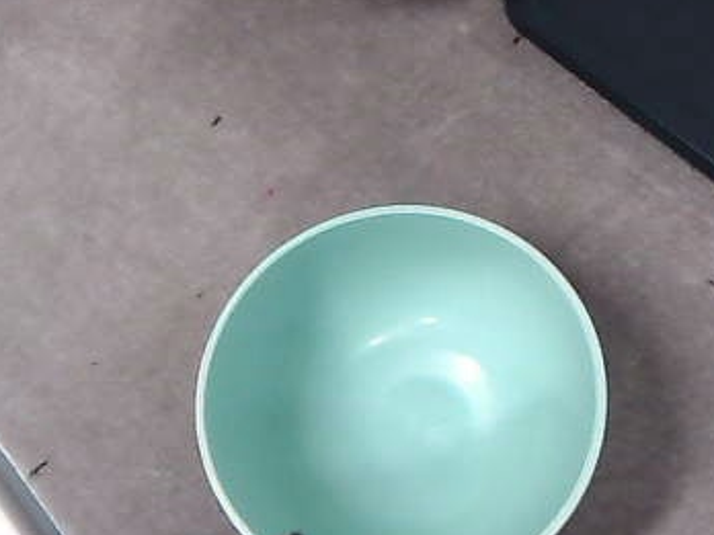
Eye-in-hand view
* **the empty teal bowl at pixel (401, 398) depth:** 0.33 metres.
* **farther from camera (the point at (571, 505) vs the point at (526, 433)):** The point at (526, 433).
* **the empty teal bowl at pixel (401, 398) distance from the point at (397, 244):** 0.06 metres.
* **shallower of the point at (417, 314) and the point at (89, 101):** The point at (417, 314).
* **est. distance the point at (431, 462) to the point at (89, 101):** 0.22 metres.
